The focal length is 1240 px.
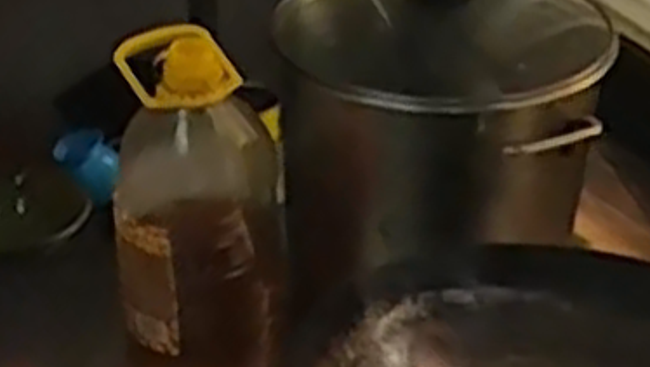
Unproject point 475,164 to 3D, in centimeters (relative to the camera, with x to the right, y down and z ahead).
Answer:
(13.0, -1.6, 110.4)

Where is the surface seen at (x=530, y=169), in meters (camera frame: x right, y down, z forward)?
(0.184, -0.012, 1.139)

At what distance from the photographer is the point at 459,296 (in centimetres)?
92.4

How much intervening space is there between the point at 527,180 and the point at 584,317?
0.742ft

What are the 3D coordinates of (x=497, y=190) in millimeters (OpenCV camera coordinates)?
(153, 6, 1124)

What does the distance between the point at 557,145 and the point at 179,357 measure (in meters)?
0.387

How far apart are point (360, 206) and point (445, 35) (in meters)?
0.187

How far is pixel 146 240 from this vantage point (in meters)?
1.058

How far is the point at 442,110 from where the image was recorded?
1.115 meters

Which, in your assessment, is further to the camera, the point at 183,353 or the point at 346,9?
the point at 346,9

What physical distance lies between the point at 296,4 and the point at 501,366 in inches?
18.91

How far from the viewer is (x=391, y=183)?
1140 mm

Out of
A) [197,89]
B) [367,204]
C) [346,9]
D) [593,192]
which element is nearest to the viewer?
[197,89]

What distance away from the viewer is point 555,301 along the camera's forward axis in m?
0.946

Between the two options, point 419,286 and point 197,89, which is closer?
point 419,286

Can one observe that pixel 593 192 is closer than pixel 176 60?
No

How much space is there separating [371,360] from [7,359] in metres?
0.817

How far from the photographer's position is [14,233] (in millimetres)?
1711

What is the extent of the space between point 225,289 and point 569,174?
33.8 cm

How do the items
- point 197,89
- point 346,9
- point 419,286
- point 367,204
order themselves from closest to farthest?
point 419,286 → point 197,89 → point 367,204 → point 346,9

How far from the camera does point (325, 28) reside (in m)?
1.277

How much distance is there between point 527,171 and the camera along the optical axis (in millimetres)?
1137

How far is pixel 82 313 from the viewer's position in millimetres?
1549
